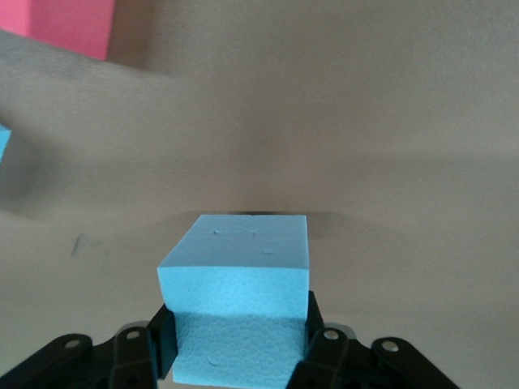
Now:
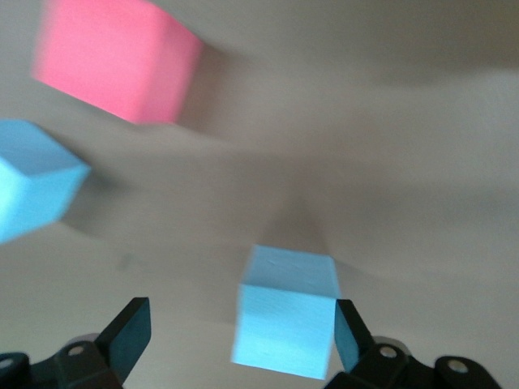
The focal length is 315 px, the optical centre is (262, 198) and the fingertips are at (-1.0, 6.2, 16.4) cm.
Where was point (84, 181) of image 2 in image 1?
[7, 150]
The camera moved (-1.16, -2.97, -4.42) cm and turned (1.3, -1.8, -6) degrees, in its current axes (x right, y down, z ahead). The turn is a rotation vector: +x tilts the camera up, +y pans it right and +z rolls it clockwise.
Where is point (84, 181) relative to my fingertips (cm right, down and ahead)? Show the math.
Same point in image 1: (7, 150)
Lens distortion: small
Without the rotation = (7, 150) rotated by (-1.3, 1.8, 6) degrees = (30, 133)
Parallax in x = 30 − 84 = -54 px
Pixels from centre = 30 − 262 = -232 px
Depth = (focal length × move right − pixels from centre × move ahead) ÷ parallax = (315 × (-1.16) − (-232) × (-4.42)) ÷ (-54) = (-365.4 − 1025.44) ÷ (-54) = -1390.84 ÷ (-54) = 25.8 cm
Right of the camera = (x − centre x) × depth ÷ focal length = (84 − 262) × 25.8 ÷ 315 = -14.6 cm
Down from the camera = (y − centre y) × depth ÷ focal length = (181 − 198) × 25.8 ÷ 315 = -1.4 cm
From the fingertips = (right, down, depth) − fingertips = (-14.6, -1.4, 25.8) − (-1.0, 6.2, 16.4) = (-13.6, -7.6, 9.4) cm
Between the fingers? no
